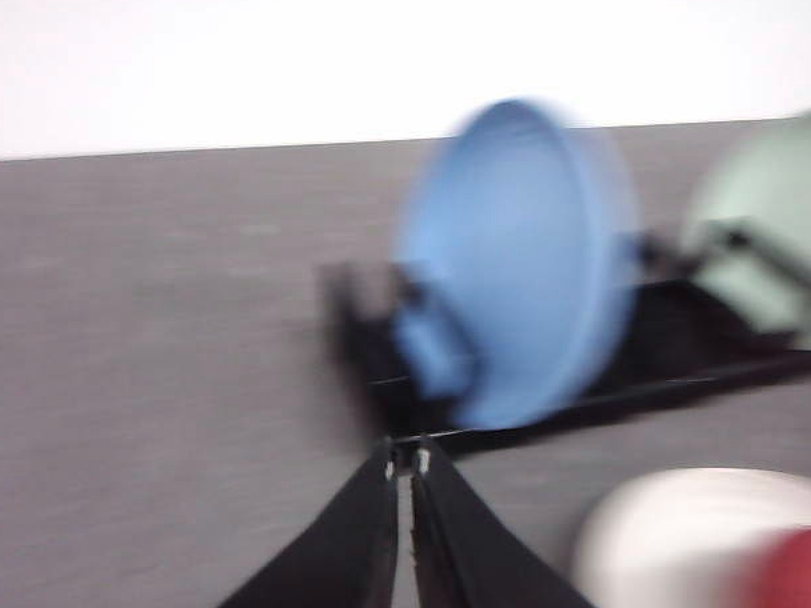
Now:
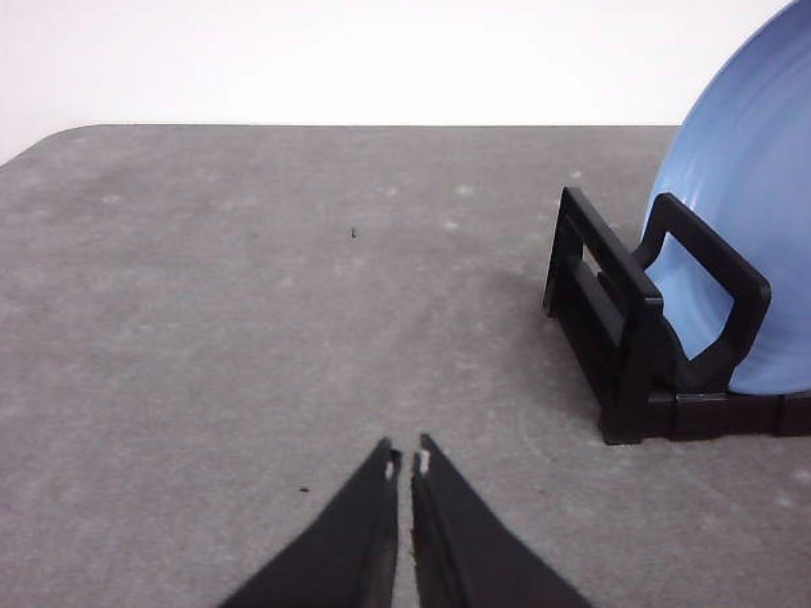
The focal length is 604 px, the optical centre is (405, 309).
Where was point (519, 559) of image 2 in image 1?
on the gripper
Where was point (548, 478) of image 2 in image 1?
hidden
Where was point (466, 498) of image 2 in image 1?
on the gripper
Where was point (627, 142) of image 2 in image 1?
[397, 155]
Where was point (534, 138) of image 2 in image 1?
[314, 154]
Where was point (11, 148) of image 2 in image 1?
out of view
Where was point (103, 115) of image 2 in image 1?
out of view
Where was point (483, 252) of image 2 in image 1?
[265, 295]
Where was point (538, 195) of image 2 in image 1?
[316, 224]
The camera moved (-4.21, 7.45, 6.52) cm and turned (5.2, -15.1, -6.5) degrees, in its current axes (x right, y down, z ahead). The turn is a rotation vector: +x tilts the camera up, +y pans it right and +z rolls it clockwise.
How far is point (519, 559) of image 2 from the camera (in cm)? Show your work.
Same point in image 1: it moves with the camera, so can't triangulate
Depth ~ 8.0 cm
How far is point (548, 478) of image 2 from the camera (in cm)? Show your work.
Same point in image 1: hidden, so can't triangulate
Depth ~ 28.3 cm
